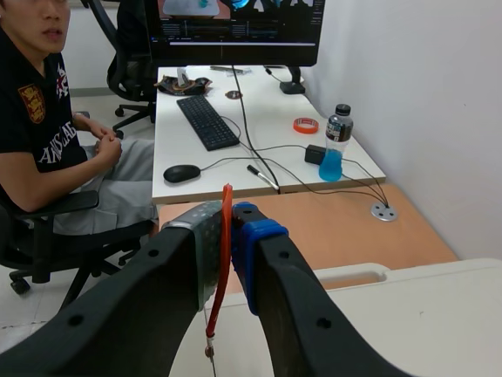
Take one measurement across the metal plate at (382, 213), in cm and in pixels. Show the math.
Physical size ≈ 7.0 cm
Edge pixels: (371, 208), (396, 217)
Apparent size = √((396 − 371)² + (217 − 208)²) = 27 px
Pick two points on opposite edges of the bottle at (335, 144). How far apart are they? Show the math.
Physical size ≈ 22.6 cm
Edge pixels: (327, 181), (345, 104)
Apparent size = √((345 − 327)² + (181 − 104)²) = 79 px
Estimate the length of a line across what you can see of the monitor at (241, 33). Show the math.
Physical size ≈ 59.2 cm
Edge pixels: (148, 33), (320, 33)
Apparent size = 320 − 148 = 172 px
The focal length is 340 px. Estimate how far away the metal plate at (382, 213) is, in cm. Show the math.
Distance from the camera = focal length × physical size ÷ apparent size = 340 × 7.0 ÷ 27 = 88.1 cm
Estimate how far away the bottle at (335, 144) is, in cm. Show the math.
Distance from the camera = focal length × physical size ÷ apparent size = 340 × 22.6 ÷ 79 = 97.3 cm
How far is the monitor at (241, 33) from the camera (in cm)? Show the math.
Distance from the camera = focal length × physical size ÷ apparent size = 340 × 59.2 ÷ 172 = 117.0 cm
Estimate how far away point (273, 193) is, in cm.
97.5
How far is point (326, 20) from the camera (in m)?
1.325
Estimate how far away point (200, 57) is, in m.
1.207
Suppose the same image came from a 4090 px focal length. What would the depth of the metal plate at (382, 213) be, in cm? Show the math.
Distance from the camera = focal length × physical size ÷ apparent size = 4090 × 7.0 ÷ 27 = 1060.4 cm
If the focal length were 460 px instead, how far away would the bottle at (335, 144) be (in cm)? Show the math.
Distance from the camera = focal length × physical size ÷ apparent size = 460 × 22.6 ÷ 79 = 131.6 cm
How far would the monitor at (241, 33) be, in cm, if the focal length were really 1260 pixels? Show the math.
Distance from the camera = focal length × physical size ÷ apparent size = 1260 × 59.2 ÷ 172 = 433.7 cm
